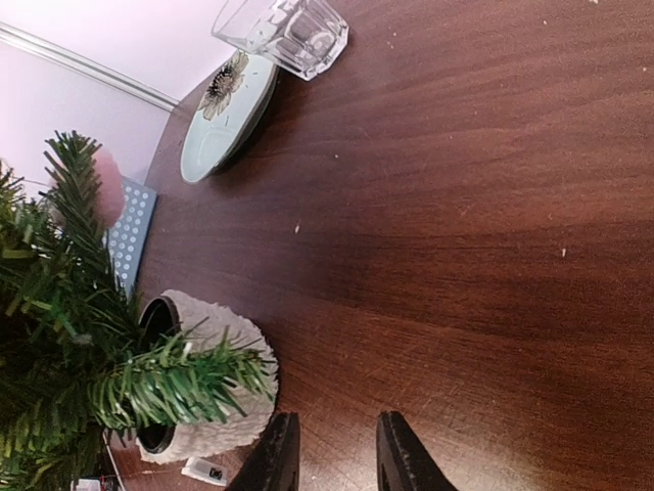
Of the pair pixel [511, 417] and pixel [75, 21], the one farther out is pixel [75, 21].
The distance from the camera to pixel [198, 239] is 34.0 centimetres.
Of pixel [378, 116] and pixel [413, 169], the more remote from the camera is pixel [378, 116].
Between pixel [497, 74] and pixel [338, 30], the object deeper in the scene is pixel [338, 30].
